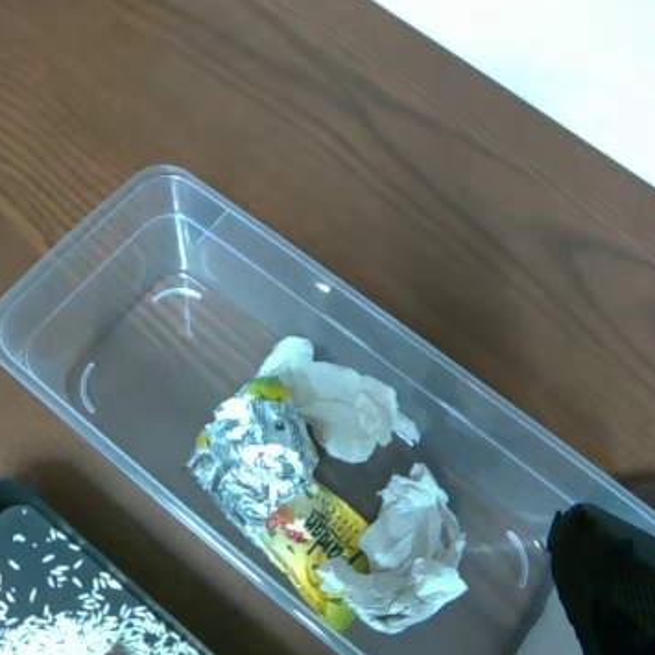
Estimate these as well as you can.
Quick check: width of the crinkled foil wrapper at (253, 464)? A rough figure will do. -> ~7 cm.
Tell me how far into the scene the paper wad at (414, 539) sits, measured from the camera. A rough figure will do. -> ~32 cm.
